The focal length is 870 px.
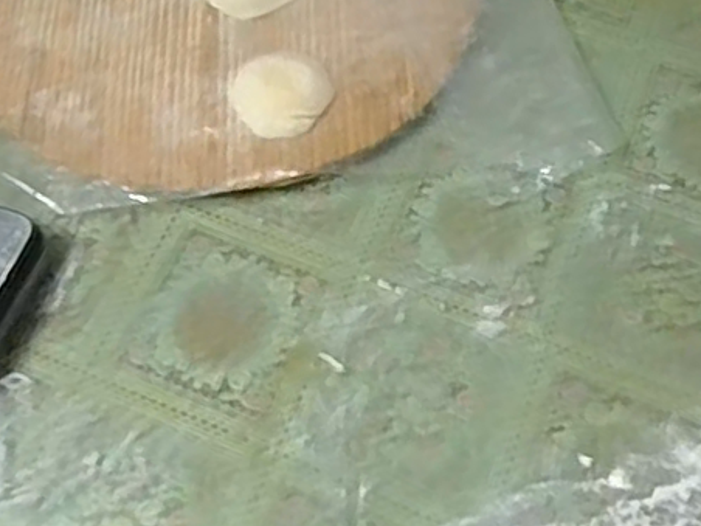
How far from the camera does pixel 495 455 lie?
515 mm

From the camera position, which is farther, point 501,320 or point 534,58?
point 534,58

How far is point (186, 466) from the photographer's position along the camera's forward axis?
20.13 inches

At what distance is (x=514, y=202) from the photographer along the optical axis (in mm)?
580

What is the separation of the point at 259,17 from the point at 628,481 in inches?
15.43

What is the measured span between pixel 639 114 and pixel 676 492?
0.853 ft

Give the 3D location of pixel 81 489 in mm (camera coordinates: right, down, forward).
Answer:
(-154, 128, 503)

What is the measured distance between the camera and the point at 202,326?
54.7 cm

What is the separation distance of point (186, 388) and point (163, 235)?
0.350ft

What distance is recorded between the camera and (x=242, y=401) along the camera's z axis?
0.53m

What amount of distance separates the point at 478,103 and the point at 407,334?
17.3cm

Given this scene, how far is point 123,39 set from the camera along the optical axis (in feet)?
2.01

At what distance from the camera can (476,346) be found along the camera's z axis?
542mm

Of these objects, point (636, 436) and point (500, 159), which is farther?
point (500, 159)

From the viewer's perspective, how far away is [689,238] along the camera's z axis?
0.57 meters

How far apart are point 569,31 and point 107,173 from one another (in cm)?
34.4

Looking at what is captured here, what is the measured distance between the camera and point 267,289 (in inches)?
21.99

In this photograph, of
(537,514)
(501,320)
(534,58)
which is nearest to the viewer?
(537,514)

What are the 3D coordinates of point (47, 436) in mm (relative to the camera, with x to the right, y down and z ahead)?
(-178, 101, 514)

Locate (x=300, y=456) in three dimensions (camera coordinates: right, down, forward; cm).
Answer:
(-3.0, 11.1, 51.2)

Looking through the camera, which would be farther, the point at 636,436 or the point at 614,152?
the point at 614,152

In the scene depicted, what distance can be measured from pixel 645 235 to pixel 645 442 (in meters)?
0.14

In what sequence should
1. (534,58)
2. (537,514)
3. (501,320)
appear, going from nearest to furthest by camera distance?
1. (537,514)
2. (501,320)
3. (534,58)
